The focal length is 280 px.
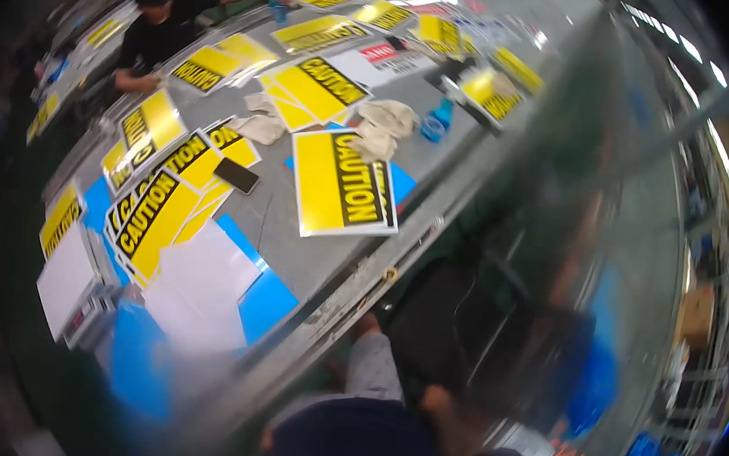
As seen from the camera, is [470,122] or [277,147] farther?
[470,122]

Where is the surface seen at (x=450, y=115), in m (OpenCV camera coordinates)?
(0.282, -0.369, 0.816)

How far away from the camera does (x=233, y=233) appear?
752 millimetres

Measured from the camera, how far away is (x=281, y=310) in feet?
2.270

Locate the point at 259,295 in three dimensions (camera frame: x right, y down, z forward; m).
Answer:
(-0.285, 0.182, 0.699)

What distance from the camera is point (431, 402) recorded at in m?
0.627

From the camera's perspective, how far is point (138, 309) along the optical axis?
615 millimetres

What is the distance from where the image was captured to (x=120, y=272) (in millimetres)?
643

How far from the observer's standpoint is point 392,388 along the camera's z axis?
585 mm

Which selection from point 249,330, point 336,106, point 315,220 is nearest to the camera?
point 249,330

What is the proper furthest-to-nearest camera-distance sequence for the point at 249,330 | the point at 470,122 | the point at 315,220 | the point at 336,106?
the point at 470,122, the point at 336,106, the point at 315,220, the point at 249,330

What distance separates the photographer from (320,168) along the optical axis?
0.814m

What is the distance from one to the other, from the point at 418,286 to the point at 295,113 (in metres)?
0.810

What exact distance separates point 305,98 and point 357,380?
92.2 cm

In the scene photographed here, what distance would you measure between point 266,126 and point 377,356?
80.2 centimetres

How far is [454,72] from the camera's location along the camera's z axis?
1088 mm

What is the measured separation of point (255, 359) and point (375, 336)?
0.359 meters

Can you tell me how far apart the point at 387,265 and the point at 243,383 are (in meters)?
0.514

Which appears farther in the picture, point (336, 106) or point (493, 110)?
point (493, 110)

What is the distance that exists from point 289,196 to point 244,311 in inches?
14.27

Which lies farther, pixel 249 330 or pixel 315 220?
pixel 315 220

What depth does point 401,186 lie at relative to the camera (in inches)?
33.69

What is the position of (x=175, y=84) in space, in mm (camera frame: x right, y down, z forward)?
(-769, -622, 831)
